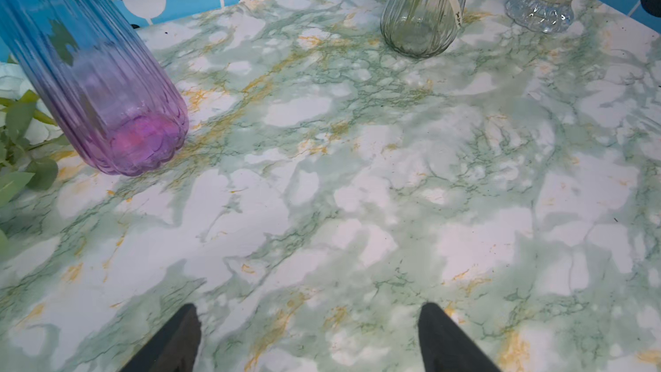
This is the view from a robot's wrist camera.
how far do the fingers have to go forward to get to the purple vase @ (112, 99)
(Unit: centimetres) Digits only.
17.6
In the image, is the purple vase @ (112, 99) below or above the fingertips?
above
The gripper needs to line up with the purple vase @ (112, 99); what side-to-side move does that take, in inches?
6.3 to the left
